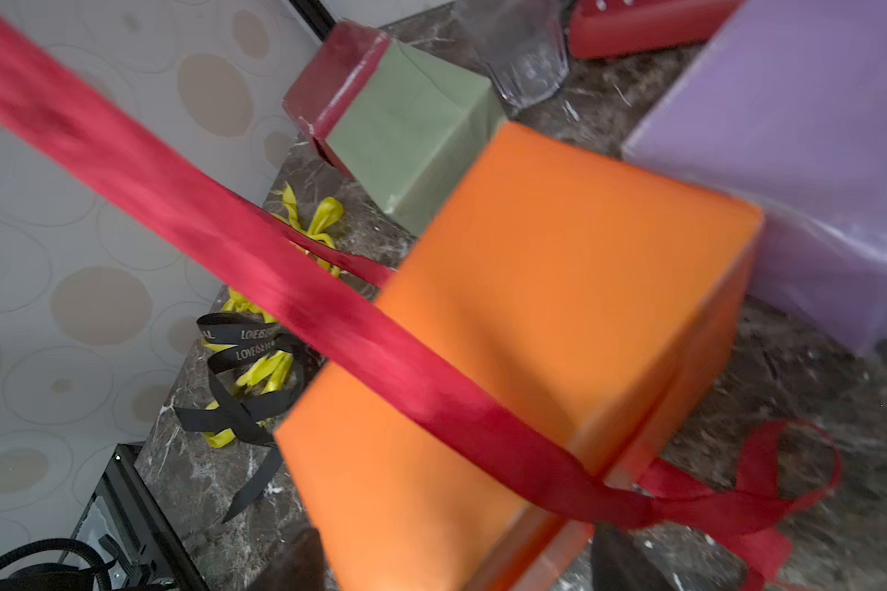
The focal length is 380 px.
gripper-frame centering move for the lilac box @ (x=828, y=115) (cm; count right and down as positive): [+15.8, -9.4]
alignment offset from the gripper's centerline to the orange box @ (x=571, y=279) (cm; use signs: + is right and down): [+3.8, -4.6]
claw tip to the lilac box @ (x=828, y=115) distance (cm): 21.9
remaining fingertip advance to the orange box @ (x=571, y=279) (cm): 5.9
